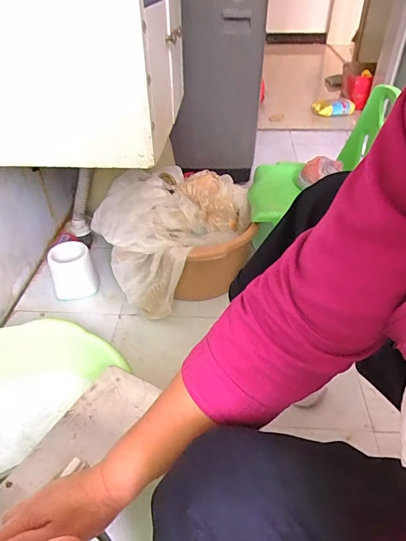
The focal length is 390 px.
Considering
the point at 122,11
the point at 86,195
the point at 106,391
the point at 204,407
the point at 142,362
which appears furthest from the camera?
the point at 86,195

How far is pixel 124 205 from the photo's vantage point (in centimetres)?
94.5

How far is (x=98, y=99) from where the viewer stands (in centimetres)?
106.7

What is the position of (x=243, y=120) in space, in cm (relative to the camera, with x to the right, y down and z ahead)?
(15.3, -56.3, 145.1)

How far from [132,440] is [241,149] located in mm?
1325

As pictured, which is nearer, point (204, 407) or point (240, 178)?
point (204, 407)

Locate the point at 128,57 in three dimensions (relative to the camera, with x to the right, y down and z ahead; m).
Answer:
(-0.185, -0.534, 0.965)

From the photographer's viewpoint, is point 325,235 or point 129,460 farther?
point 129,460

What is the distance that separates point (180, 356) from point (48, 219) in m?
0.678

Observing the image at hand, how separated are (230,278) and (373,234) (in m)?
0.921

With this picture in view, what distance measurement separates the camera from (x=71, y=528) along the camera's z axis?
14.03 inches

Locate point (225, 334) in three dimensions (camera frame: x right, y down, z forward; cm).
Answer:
(1.9, 5.6, 33.8)

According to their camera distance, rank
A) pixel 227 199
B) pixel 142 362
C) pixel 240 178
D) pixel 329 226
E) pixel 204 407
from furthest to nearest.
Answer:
pixel 240 178 > pixel 227 199 > pixel 142 362 > pixel 204 407 > pixel 329 226

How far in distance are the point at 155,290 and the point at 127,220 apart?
0.187 meters

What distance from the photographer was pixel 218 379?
0.333m

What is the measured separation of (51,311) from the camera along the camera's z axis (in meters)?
1.066

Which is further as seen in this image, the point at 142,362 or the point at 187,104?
the point at 187,104

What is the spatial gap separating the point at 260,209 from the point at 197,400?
690 millimetres

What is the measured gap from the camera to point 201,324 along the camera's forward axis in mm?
1010

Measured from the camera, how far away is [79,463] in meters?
0.544

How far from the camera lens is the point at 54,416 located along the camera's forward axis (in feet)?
2.440

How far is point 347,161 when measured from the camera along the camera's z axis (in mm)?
1045

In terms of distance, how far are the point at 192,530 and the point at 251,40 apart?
1.353 metres
